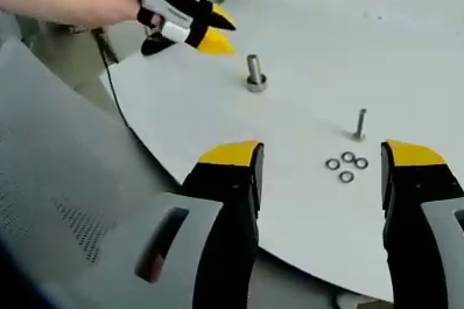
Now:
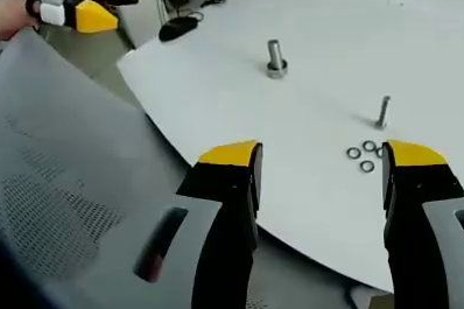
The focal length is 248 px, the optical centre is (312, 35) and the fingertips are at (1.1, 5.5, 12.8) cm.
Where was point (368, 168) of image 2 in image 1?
[348, 178]
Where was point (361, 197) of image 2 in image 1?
[342, 208]
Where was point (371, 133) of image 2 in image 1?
[349, 144]
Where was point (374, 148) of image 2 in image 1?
[353, 159]
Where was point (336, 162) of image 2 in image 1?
[316, 173]
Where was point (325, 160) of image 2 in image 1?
[307, 171]
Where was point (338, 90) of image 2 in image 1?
[317, 103]
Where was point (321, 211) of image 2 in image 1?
[304, 221]
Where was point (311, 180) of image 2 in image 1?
[293, 191]
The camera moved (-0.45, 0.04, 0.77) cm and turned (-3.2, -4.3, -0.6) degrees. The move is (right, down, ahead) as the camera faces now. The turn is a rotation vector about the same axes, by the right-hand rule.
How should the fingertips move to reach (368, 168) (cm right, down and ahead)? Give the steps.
Match in image 1: (348, 178)
Lens distortion: too large to triangulate
Estimated depth ≈ 26.5 cm
Right of the camera ≈ 6.9 cm
Down from the camera ≈ 16.2 cm
From the fingertips = (right, down, depth) − fingertips = (6.9, 16.2, 26.5) − (1.1, 5.5, 12.8) = (5.8, 10.7, 13.7) cm
Between the fingers? no
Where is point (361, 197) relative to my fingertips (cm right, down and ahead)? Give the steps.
Match in image 1: (342, 208)
Lens distortion: too large to triangulate
Estimated depth ≈ 23.2 cm
Right of the camera ≈ 5.6 cm
Down from the camera ≈ 18.3 cm
From the fingertips = (right, down, depth) − fingertips = (5.6, 18.3, 23.2) − (1.1, 5.5, 12.8) = (4.5, 12.8, 10.4) cm
Between the fingers? no
